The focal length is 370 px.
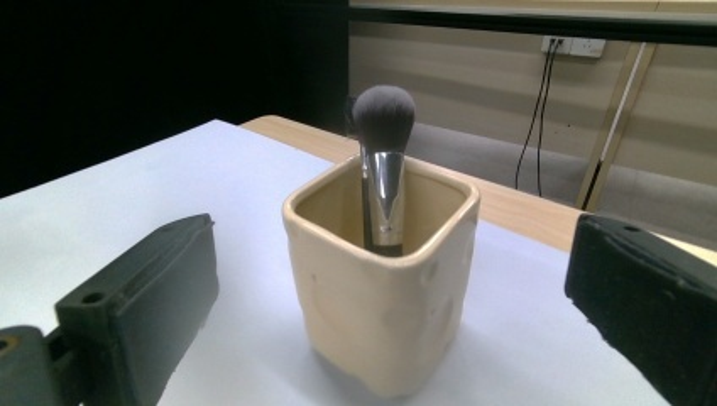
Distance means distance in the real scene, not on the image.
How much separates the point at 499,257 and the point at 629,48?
113.7 centimetres

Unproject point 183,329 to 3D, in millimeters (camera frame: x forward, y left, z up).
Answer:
(75, 36, -26)

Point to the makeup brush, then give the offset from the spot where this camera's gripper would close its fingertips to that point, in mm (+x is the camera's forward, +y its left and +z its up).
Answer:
[383, 159], offset (88, -5, 30)

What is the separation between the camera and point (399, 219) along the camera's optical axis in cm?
20.4

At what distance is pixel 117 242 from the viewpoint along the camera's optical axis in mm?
339

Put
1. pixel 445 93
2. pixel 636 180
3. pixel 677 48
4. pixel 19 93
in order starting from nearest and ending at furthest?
1. pixel 19 93
2. pixel 677 48
3. pixel 636 180
4. pixel 445 93

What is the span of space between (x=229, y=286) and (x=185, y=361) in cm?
6.4

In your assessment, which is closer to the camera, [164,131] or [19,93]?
[19,93]

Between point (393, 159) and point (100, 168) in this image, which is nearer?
point (393, 159)

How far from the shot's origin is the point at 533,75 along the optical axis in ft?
4.06

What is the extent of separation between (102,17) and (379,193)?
0.82 m

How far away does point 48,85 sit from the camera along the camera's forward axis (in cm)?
69.2

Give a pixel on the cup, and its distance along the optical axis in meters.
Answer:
[381, 279], 0.149 meters

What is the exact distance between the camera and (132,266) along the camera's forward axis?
0.07 metres

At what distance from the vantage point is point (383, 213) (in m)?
0.20

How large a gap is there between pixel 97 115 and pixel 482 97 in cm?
121.0

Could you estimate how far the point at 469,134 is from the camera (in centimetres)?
149.8

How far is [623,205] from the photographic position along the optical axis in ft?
4.29

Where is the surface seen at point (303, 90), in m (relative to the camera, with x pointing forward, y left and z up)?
(1.194, 0.177, 0.362)
